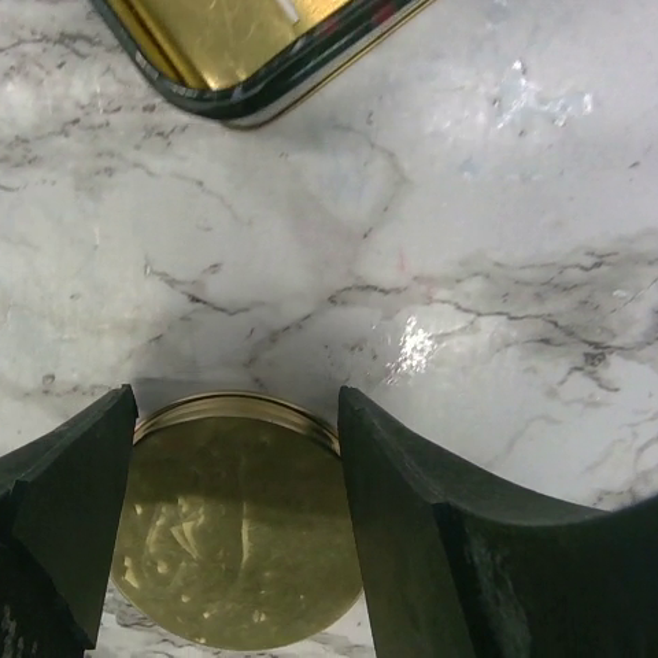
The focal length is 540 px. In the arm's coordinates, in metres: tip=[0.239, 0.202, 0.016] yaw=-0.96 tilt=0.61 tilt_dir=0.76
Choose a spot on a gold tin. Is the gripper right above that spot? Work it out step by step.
Gold tin: at (233, 554)
Where the gripper would land: (234, 403)
Offset right in the image: about -0.001 m
Offset up in the image: about -0.045 m
Image right, in the arm's axes = (cos(yaw), sin(yaw)) = (cos(-0.96), sin(-0.96)) = (0.574, -0.819)
Image up, in the arm's axes = (-sin(yaw), cos(yaw)) = (0.819, 0.574)
Move = offset right * image right + offset up * image up = -0.001 * (0.574, -0.819) + (-0.045) * (0.819, 0.574) = (-0.037, -0.025) m
Goal = tip + move = (0.239, 0.202) + (-0.037, -0.025) = (0.202, 0.177) m
Distance to move = sqrt((-0.037)^2 + (-0.025)^2) = 0.045 m
Lined up (within 0.02 m)? 0.045 >= 0.02, so no
